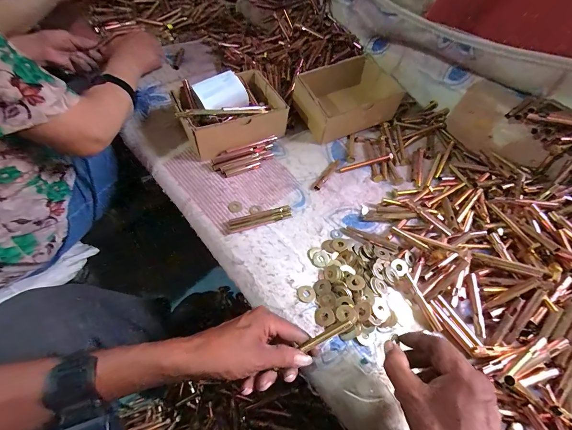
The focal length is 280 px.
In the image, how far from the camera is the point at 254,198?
0.476 meters

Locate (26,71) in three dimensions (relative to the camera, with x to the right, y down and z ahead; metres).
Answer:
(-0.318, -0.176, 0.339)

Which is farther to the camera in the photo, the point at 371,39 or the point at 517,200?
the point at 371,39

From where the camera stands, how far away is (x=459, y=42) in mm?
512

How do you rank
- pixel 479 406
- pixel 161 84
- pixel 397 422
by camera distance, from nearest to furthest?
pixel 479 406 → pixel 397 422 → pixel 161 84

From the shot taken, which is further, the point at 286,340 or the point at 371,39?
the point at 371,39

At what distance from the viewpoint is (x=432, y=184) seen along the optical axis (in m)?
0.533

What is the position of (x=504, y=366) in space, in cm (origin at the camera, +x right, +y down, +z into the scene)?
(26.5, 18.4, 33.5)

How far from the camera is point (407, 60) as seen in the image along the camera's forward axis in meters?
0.654

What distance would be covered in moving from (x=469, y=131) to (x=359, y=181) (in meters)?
0.273

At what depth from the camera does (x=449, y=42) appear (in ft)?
1.706

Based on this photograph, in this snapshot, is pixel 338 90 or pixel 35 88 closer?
pixel 35 88

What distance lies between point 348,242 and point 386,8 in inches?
20.43

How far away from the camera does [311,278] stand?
1.332ft

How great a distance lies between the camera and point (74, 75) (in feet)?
2.077

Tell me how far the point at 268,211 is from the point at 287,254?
79 mm

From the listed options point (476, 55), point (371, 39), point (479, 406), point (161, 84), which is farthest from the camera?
point (371, 39)

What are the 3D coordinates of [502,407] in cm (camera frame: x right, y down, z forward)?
(25.9, 22.9, 33.0)

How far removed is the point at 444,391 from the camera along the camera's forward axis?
9.27 inches

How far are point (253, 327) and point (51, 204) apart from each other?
0.443 meters

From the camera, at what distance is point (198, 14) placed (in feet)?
2.589

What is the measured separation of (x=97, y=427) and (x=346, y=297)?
0.294 metres

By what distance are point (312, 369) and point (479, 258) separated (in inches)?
12.06
